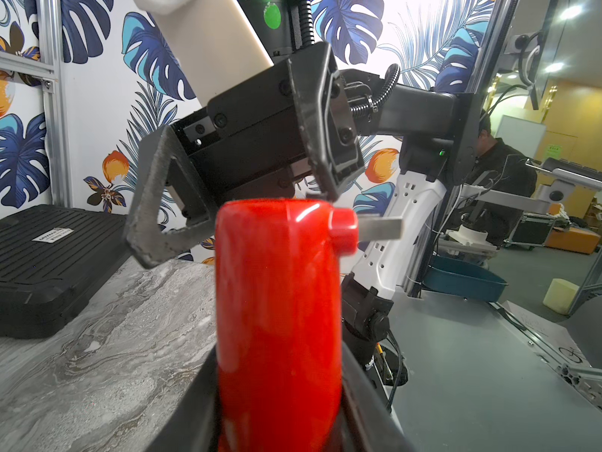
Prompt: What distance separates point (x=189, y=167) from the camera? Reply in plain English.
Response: Its depth is about 14.9 cm.

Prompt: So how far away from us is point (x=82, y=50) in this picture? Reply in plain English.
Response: 54.8 cm from the camera.

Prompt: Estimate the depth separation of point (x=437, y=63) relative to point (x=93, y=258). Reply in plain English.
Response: 13.7 cm farther.

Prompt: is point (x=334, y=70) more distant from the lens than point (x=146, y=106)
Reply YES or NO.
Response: NO

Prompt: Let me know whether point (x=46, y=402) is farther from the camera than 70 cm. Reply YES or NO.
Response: NO

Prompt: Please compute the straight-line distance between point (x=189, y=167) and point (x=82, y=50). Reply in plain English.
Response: approx 70.6 cm

